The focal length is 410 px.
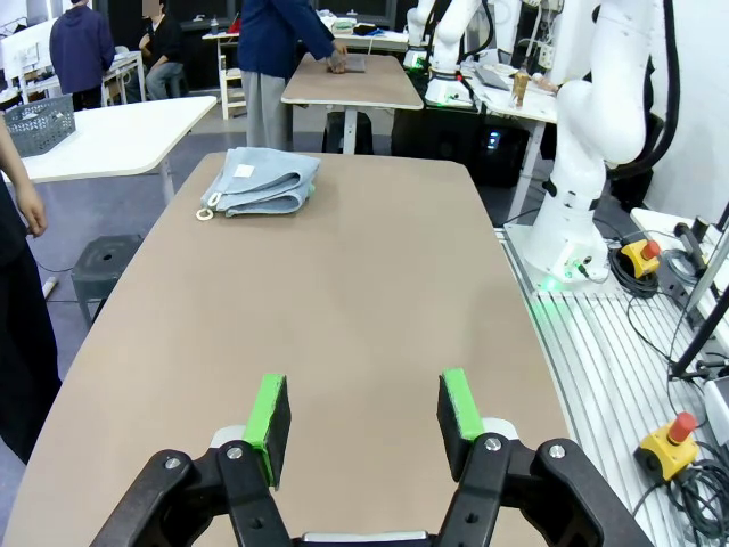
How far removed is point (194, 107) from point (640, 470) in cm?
149.4

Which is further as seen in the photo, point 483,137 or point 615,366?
point 483,137

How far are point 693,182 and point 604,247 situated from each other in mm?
2157

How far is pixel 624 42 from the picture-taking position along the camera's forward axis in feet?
1.61

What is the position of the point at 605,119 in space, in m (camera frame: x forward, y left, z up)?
(0.586, -0.420, 0.280)

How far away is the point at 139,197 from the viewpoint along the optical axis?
245.4 cm

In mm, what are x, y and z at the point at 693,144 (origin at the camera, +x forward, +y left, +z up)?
(2003, -2214, 918)

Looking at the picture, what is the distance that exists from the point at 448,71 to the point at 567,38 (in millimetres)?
1911

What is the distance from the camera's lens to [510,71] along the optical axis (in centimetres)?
257.5

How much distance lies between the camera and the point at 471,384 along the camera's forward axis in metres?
0.46

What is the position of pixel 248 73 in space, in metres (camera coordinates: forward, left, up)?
(1.662, 0.507, 0.941)

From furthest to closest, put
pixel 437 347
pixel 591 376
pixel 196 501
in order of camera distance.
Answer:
pixel 591 376 → pixel 437 347 → pixel 196 501

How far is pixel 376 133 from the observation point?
120.18 inches

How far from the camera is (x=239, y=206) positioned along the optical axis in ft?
2.27

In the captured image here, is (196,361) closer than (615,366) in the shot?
Yes

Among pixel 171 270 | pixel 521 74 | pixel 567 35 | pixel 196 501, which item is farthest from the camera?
pixel 567 35

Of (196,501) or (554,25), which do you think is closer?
(196,501)

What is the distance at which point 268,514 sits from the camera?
78mm

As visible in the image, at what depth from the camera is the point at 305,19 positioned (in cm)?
146.8

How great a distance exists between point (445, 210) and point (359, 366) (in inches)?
15.41

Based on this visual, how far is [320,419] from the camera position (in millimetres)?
411

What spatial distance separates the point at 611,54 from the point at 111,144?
1.21 meters

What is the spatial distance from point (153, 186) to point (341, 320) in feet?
8.52
